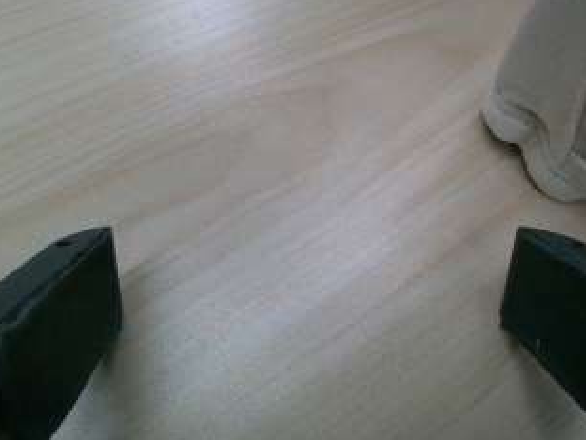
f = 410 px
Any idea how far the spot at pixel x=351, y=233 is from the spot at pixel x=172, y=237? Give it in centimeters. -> Estimated: 4.9 cm.
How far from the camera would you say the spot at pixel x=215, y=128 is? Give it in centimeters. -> The depth is 12.9 cm.
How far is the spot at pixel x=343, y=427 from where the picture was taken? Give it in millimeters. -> The camera is 93 mm from the spot at pixel x=343, y=427.
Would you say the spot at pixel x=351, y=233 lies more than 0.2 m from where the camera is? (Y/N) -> N
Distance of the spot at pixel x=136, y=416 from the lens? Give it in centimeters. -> It's about 9.2 cm away.
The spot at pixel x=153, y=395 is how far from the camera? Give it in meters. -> 0.094 m from the camera.
